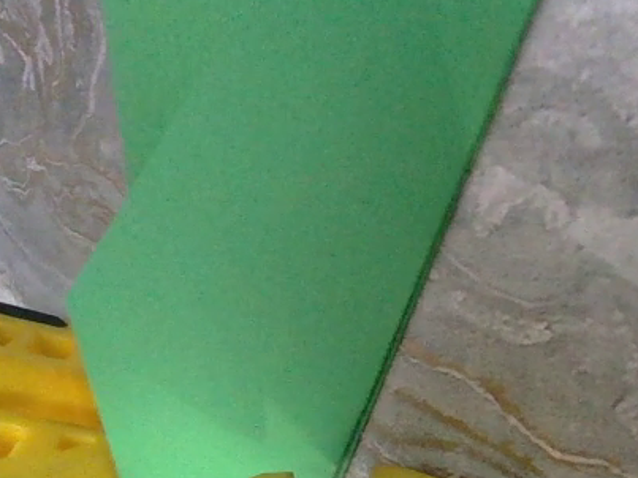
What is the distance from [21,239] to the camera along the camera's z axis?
17.8cm

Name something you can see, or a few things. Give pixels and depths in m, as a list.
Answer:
- plane (295, 201): 0.092 m

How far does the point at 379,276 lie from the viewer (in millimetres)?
84

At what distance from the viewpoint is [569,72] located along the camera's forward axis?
0.205 feet

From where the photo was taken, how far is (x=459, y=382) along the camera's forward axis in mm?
80

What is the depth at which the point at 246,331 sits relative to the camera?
0.349 ft

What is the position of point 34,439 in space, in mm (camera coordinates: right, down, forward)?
(-53, 37, 114)

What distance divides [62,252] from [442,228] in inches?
4.58

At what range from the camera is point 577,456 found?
0.233 feet

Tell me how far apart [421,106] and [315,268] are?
0.030 meters

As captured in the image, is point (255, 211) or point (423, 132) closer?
point (423, 132)

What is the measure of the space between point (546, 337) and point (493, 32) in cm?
3.4

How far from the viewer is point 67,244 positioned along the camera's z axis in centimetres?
15.6

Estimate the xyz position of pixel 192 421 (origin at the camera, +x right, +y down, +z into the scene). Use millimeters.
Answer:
(-25, 36, 119)

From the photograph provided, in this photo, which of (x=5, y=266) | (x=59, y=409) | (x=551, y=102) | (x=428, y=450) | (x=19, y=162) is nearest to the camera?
(x=551, y=102)

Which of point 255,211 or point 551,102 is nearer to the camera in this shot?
point 551,102

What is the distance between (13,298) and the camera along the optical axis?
0.195m

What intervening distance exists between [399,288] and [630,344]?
0.096 ft
